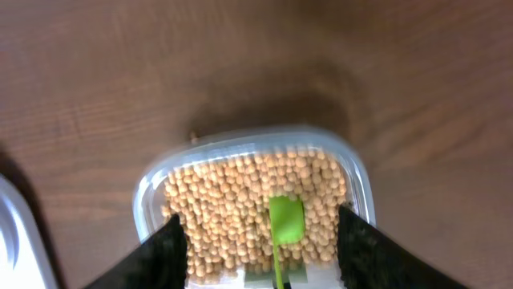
Measured horizontally, which side edge of the photo is a longer distance from the white scale at 26,268: left or right?
a) right b) left
Answer: a) right
If the white scale at 26,268 slid sideways at a constant speed, which way, right or left, would get it out of the photo later?
a) left b) right
Answer: b) right
